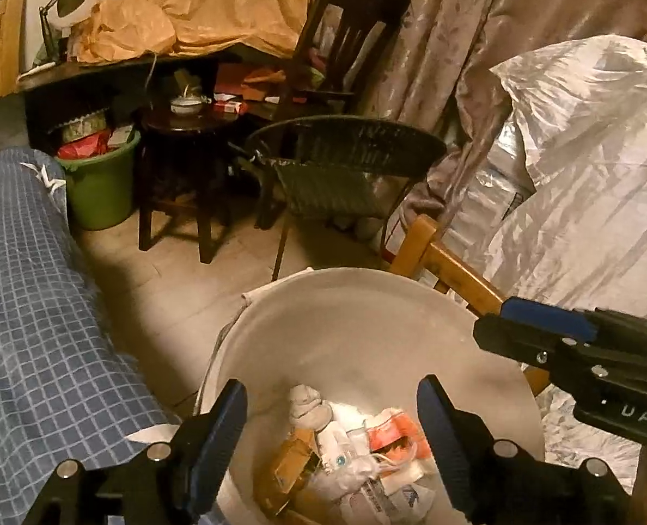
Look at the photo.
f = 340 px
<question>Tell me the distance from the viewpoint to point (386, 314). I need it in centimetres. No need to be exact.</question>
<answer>about 30 centimetres</answer>
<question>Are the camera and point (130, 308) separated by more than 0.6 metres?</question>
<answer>yes</answer>
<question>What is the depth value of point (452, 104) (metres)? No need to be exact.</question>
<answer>about 0.90 metres</answer>
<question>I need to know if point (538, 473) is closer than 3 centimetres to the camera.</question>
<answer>no</answer>
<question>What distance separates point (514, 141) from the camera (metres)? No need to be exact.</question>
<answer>about 0.58 metres</answer>
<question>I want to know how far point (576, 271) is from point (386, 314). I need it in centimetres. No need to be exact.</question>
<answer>about 25 centimetres</answer>
